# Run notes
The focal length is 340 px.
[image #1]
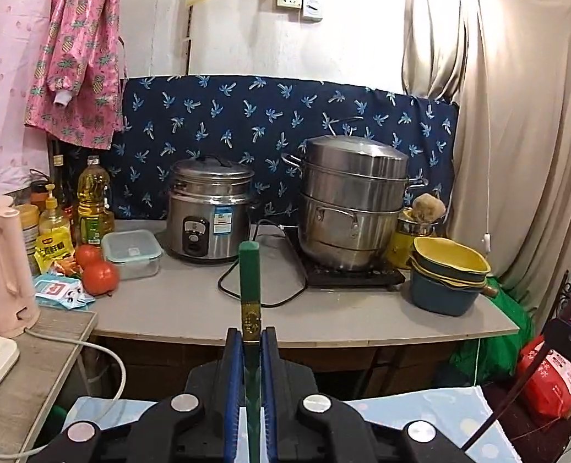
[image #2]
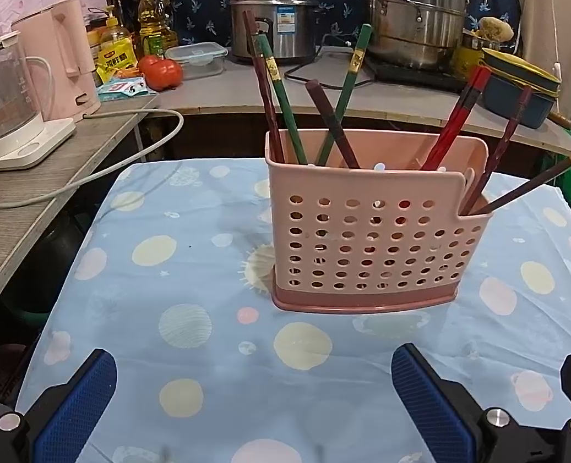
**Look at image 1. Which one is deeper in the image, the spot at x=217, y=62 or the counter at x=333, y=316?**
spot at x=217, y=62

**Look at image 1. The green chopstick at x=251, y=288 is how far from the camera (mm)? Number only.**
114

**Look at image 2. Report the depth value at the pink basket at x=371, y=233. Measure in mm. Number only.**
246

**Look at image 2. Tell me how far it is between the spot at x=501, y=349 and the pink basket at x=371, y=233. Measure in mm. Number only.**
176

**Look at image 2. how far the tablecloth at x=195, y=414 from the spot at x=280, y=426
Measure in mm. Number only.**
65

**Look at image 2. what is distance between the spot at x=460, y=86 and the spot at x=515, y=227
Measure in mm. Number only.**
529

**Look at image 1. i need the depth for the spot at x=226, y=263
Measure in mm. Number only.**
927

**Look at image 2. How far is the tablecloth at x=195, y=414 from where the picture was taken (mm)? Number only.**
221

